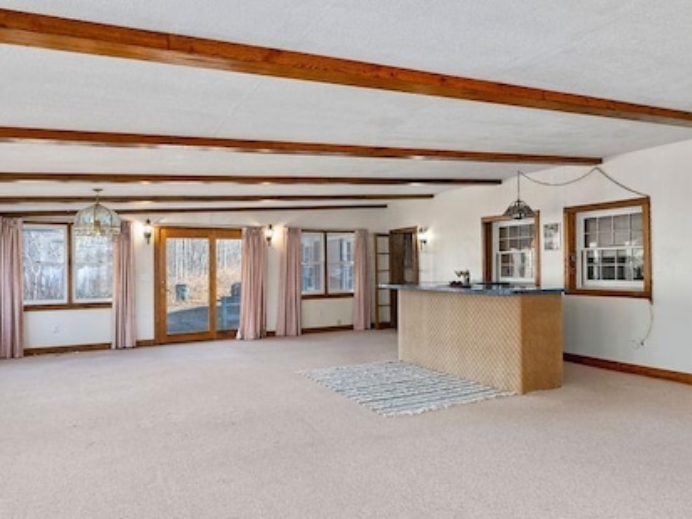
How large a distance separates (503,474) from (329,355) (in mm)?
5131

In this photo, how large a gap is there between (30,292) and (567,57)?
883 cm

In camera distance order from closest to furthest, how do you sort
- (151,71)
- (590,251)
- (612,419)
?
(151,71) → (612,419) → (590,251)

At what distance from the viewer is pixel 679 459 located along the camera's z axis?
11.7 feet

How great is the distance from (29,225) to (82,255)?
0.84 metres

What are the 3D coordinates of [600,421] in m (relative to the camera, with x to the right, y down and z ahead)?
(2.03, 1.29, 4.54)

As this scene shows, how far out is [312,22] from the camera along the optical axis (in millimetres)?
2818

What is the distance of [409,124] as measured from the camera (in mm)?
4827

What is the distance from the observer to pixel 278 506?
3.13 meters

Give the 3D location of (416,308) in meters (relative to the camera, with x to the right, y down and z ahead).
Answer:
(0.90, 0.63, 7.52)

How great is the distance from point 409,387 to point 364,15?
4102 mm

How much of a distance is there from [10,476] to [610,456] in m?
3.76

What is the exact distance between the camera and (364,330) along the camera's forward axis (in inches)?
457

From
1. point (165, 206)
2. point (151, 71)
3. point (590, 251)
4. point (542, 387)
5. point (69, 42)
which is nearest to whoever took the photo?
point (69, 42)

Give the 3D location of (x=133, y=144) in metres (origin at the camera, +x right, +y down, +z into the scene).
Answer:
(-1.63, -0.88, 4.86)

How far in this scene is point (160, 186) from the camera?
759 cm

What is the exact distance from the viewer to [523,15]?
2.74m

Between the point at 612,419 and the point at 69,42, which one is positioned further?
the point at 612,419

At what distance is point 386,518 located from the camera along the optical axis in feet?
9.58

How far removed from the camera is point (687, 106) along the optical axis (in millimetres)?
4345

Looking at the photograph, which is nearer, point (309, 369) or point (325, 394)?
point (325, 394)

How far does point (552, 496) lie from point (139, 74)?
3229 millimetres
